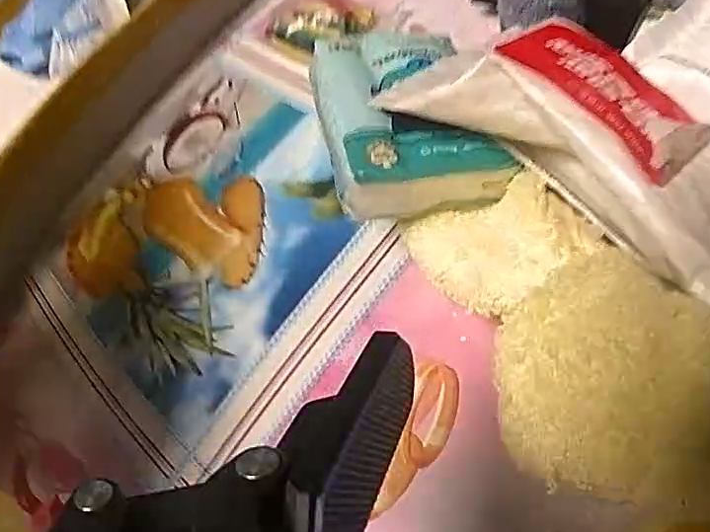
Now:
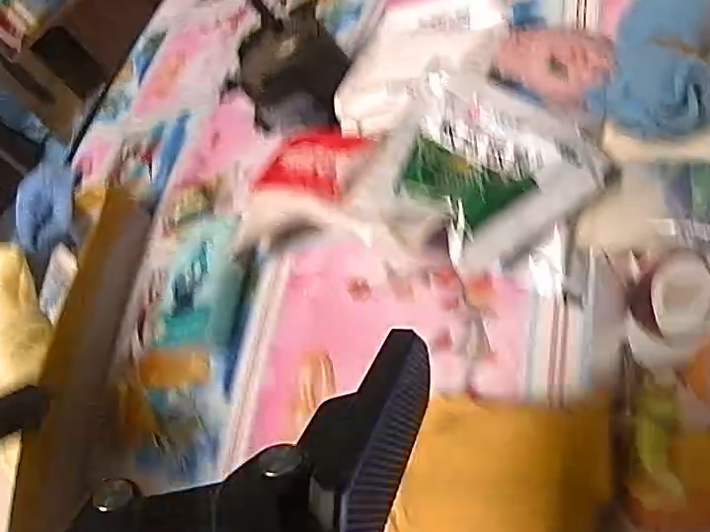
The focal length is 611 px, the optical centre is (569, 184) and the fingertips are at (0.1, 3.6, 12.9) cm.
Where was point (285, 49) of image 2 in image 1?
out of view
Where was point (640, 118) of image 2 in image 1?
out of view
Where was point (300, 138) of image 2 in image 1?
[594, 50]
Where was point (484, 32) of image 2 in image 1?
out of view
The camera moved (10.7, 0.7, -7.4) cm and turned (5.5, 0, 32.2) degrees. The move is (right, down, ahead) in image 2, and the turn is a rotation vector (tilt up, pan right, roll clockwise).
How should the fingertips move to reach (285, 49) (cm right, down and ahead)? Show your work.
Same point in image 1: out of view, so can't triangulate
Depth ≈ 28.1 cm
Right of the camera ≈ -14.4 cm
Down from the camera ≈ -6.8 cm
From the fingertips = (right, down, depth) - fingertips = (-14.4, -6.8, 28.1) - (0.1, 3.6, 12.9) = (-14.5, -10.4, 15.2) cm
Between the fingers? no
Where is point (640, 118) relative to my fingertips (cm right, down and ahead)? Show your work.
Same point in image 1: out of view, so can't triangulate
Depth ≈ 20.0 cm
Right of the camera = (x - centre x) * depth / focal length = (640 - 569) * 20.0 / 611 = 2.3 cm
Down from the camera = (y - centre y) * depth / focal length = (118 - 184) * 20.0 / 611 = -2.2 cm
From the fingertips = (right, down, depth) - fingertips = (2.3, -2.2, 20.0) - (0.1, 3.6, 12.9) = (2.2, -5.8, 7.1) cm
Between the fingers? no
